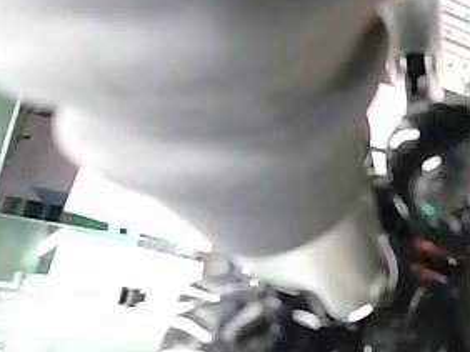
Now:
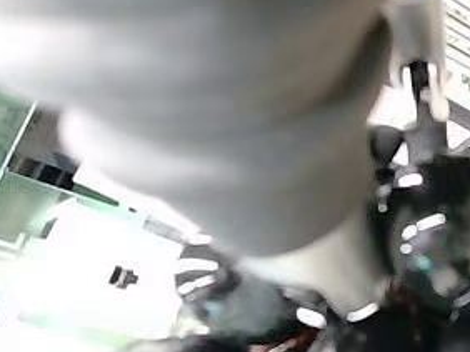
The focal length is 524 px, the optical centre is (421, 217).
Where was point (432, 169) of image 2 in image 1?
moved
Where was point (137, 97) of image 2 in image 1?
on the gripper
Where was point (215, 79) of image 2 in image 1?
on the gripper
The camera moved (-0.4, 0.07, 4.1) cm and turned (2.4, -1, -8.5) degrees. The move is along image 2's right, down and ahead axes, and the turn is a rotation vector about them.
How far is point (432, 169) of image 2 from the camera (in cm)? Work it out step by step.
In image 1: it moved, so can't triangulate
Depth ≈ 9.2 cm
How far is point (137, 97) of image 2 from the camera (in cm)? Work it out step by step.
In image 1: it moves with the camera, so can't triangulate
Depth ≈ 5.4 cm
